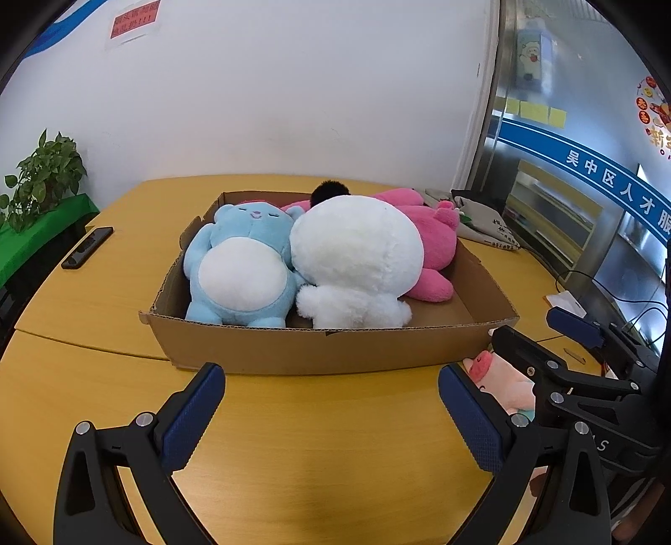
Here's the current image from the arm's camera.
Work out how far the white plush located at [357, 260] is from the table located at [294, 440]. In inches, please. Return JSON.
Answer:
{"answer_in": 7.5}
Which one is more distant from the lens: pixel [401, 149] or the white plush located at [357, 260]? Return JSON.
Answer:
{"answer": "pixel [401, 149]"}
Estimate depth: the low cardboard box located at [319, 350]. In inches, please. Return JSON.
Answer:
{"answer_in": 9.6}
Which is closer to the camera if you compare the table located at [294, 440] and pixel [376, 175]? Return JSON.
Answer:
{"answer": "table located at [294, 440]"}
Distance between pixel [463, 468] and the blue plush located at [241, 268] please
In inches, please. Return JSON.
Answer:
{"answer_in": 12.8}
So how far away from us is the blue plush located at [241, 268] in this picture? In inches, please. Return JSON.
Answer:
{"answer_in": 10.2}
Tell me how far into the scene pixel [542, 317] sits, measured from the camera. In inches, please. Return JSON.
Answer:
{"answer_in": 17.0}
